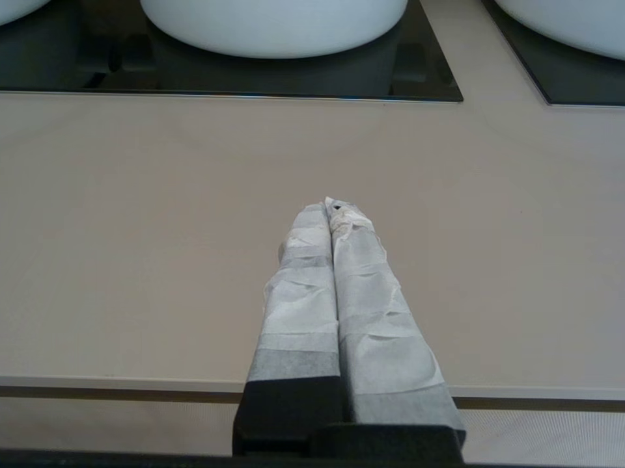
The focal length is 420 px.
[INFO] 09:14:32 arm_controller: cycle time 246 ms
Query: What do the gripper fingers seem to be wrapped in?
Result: Whitish paper-like tape
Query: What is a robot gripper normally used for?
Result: It is normally used for grasping and moving objects.
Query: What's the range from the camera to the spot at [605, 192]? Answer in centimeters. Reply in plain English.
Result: The distance from the camera to the spot at [605, 192] is 31.7 cm.
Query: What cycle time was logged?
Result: The logged cycle time was 246 ms.
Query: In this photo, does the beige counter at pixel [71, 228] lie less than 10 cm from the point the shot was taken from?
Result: No.
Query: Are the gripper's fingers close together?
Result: Yes, the two fingers are nearly touching.
